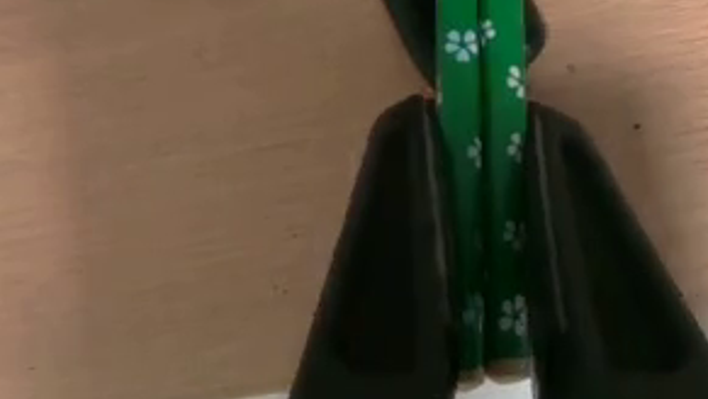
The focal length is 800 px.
Prompt: how far is the point at (x=599, y=215) from the point at (x=66, y=15) in real life
(Unit: centimetres)
Response: 11.6

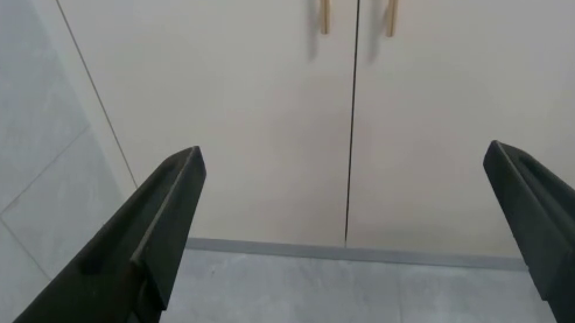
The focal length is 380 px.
Prompt: how far is the grey tiled floor @ (x=353, y=308) from the point at (x=464, y=12) in real life
(Unit: centimetres)
Response: 58.6

